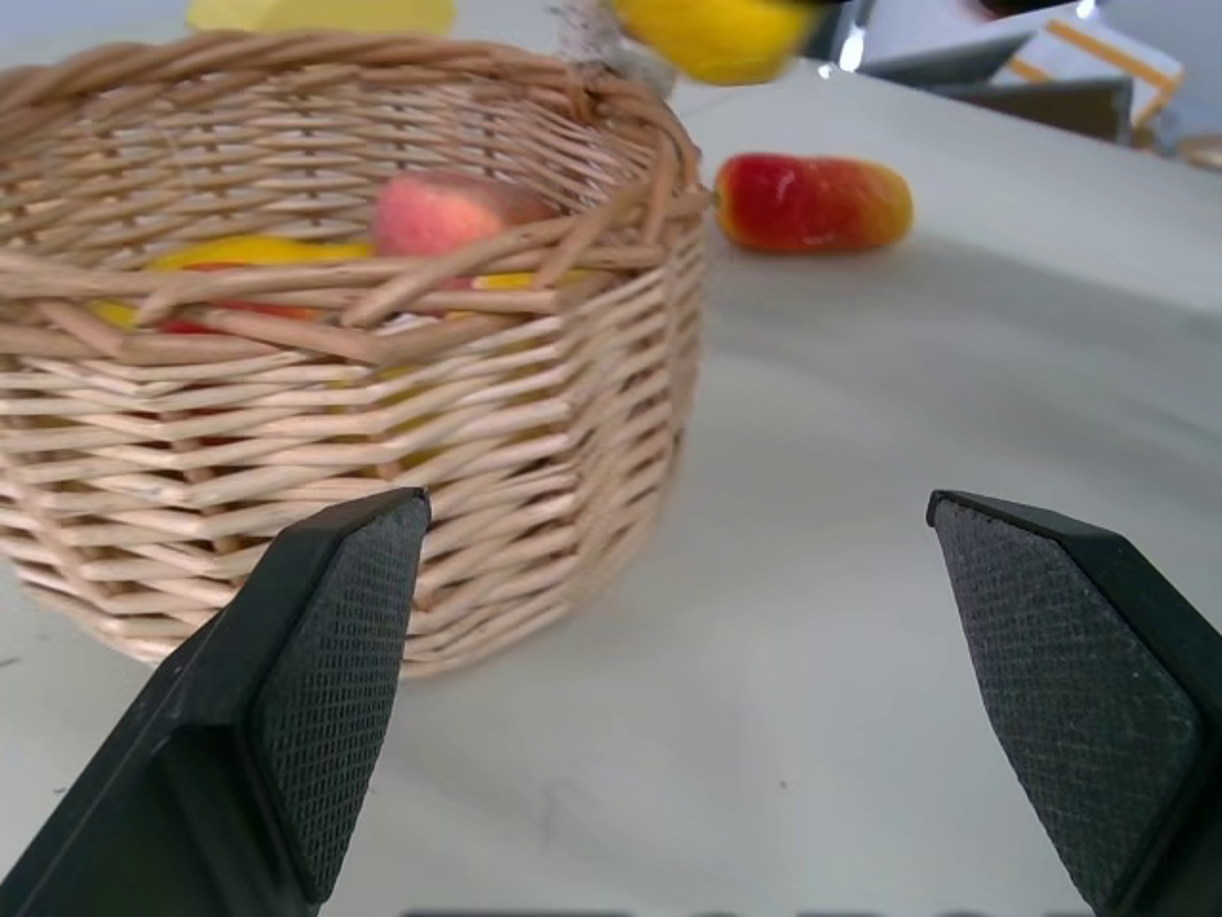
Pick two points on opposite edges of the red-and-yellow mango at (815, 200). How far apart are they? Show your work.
Actual size ≈ 4.7 cm
Edge pixels: (815, 157), (815, 255)
Size in pixels = 255 − 157 = 98 px
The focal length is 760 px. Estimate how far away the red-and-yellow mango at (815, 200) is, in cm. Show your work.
Depth = focal length × actual size ÷ size in pixels = 760 × 4.7 ÷ 98 = 36.4 cm
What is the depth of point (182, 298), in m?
0.12
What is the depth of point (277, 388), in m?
0.12
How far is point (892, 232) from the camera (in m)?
0.39
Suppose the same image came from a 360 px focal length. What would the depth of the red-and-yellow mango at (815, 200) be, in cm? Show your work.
Depth = focal length × actual size ÷ size in pixels = 360 × 4.7 ÷ 98 = 17.3 cm
